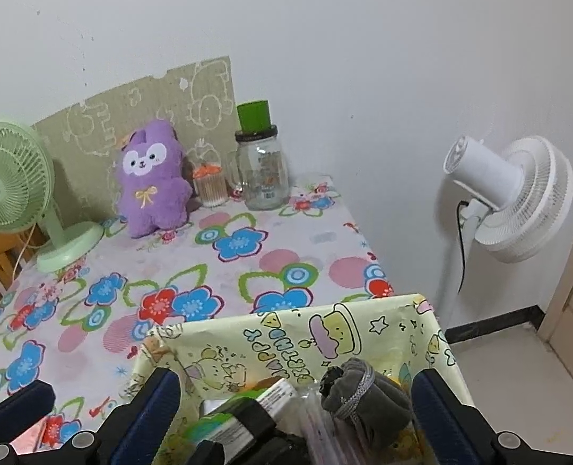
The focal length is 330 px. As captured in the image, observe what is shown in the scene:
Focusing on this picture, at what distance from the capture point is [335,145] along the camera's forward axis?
26.31 inches

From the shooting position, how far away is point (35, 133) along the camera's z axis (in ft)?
1.33

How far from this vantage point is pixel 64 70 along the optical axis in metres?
0.51

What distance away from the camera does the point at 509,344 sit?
1012mm

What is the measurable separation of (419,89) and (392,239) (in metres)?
0.38

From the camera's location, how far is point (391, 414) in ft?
0.50

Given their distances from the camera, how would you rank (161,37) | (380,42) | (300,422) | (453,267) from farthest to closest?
(453,267), (380,42), (161,37), (300,422)

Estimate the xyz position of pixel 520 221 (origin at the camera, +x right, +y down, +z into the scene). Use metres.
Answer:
(0.427, -0.038, 0.490)

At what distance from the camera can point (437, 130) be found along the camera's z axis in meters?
0.66

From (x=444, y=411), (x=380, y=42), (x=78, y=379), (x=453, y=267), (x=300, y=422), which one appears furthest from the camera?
(x=453, y=267)

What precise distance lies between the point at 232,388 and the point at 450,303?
68.2 centimetres

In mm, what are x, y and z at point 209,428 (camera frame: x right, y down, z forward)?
(-45, 109, 157)

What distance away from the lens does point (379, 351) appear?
0.22 m

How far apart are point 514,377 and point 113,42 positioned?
151.4 cm

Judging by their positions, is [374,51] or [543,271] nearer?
[374,51]

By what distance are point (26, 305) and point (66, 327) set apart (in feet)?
0.54

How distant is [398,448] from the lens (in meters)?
0.17

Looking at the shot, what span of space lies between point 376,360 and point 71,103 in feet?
2.38

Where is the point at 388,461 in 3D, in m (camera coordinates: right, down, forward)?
(0.064, 0.141, 0.161)

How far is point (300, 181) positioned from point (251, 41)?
30.4 centimetres

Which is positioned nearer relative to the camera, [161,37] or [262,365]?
[262,365]

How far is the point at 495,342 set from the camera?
40.84 inches
